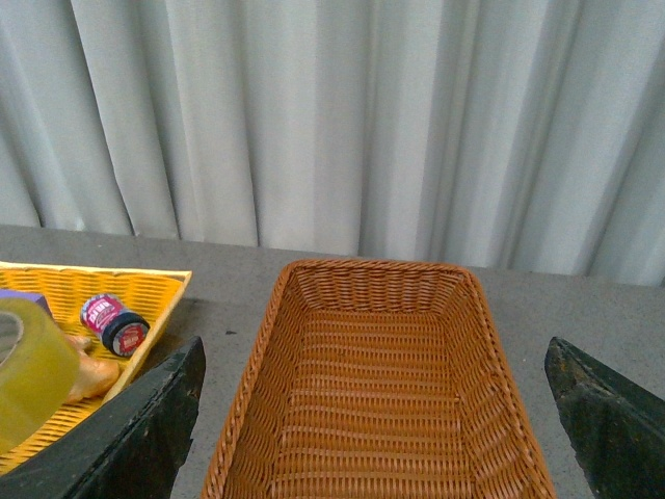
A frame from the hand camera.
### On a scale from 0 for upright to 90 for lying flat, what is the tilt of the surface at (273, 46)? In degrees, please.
About 2 deg

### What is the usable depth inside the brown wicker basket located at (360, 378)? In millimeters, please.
About 57mm

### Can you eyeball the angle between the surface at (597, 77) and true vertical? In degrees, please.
About 0 deg

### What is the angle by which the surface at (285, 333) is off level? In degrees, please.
About 61 deg

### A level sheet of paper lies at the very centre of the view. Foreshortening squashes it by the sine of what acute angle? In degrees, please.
About 30 deg

